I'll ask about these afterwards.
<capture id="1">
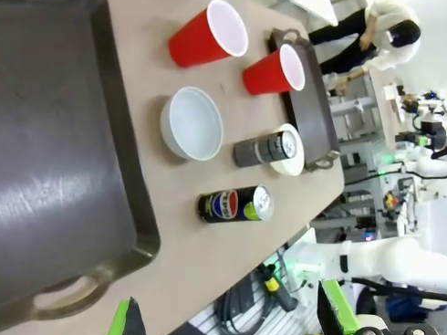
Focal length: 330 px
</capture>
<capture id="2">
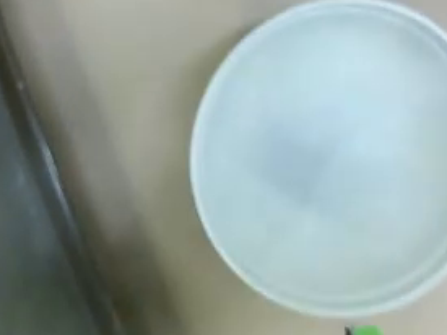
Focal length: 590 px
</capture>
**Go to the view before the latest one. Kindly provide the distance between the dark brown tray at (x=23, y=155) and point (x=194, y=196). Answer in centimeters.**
approx. 28.0 cm

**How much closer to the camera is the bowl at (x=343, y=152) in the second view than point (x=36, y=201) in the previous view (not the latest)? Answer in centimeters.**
7.3 cm

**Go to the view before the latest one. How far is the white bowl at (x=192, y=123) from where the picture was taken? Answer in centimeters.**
approx. 54.2 cm

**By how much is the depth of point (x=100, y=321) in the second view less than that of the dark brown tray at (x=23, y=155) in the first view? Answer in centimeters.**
6.2 cm

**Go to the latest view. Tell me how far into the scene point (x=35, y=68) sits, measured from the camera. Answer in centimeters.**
approx. 24.3 cm

